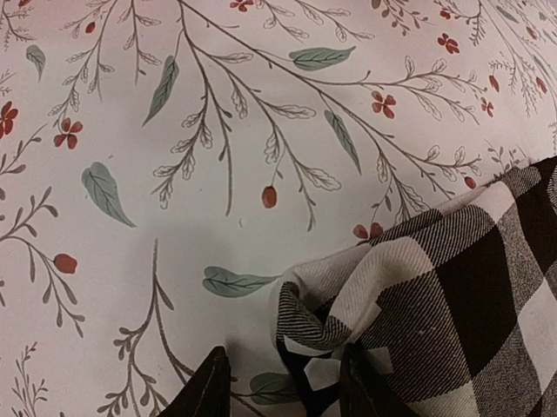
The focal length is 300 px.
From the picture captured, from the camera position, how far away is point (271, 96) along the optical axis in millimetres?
117

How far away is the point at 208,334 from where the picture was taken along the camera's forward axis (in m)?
0.097

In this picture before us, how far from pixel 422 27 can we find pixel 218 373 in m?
0.200

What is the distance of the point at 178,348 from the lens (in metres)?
0.094

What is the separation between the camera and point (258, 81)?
11.8cm

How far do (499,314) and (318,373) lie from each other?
0.225 ft

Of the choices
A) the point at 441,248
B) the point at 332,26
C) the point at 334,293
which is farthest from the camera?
the point at 332,26

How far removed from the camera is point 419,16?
144mm

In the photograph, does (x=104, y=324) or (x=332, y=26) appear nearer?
(x=104, y=324)

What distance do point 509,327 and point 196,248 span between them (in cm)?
12.3

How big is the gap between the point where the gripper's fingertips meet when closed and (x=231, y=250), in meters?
0.042

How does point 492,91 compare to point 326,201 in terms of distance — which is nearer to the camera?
point 326,201

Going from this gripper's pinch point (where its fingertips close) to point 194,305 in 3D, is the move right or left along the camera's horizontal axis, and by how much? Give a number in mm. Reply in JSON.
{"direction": "left", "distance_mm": 32}

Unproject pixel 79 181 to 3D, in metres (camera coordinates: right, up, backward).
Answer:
(-0.080, 0.010, -0.099)

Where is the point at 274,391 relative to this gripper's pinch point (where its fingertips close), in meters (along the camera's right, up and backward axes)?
(-0.003, -0.017, -0.002)

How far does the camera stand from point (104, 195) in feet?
0.328

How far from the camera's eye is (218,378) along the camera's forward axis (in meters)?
0.077

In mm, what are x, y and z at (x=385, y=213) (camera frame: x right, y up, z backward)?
(43, -3, -115)

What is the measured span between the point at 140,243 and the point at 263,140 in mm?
61

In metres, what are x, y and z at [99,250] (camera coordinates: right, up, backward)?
(-0.067, -0.016, -0.096)

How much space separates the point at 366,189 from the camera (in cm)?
11.5

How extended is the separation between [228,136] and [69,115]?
7.4 cm

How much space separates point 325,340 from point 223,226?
0.053 meters

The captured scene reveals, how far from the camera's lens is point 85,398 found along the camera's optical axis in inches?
3.28

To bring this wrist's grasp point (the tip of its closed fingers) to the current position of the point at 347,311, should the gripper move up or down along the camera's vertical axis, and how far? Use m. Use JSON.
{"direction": "up", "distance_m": 0.024}

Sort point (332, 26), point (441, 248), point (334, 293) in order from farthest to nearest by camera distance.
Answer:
point (332, 26) > point (334, 293) > point (441, 248)
